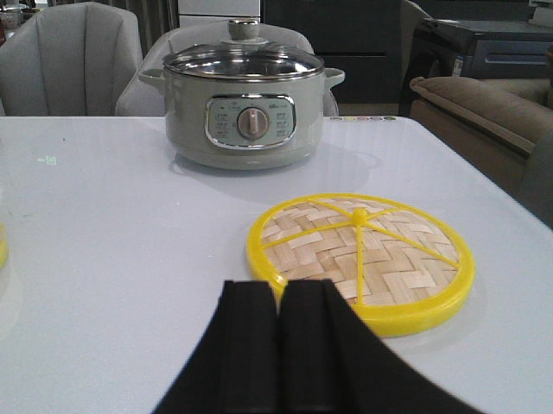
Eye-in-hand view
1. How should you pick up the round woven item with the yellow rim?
Grip the small yellow center knob gently.
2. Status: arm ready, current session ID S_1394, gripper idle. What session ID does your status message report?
S_1394
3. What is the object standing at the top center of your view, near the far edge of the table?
It is a grey-green electric cooking pot with a glass lid and a control dial.
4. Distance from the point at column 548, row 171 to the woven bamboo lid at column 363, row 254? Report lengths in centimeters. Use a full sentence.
The straight-line distance between the woven bamboo lid at column 363, row 254 and the point at column 548, row 171 is 50.2 centimetres.
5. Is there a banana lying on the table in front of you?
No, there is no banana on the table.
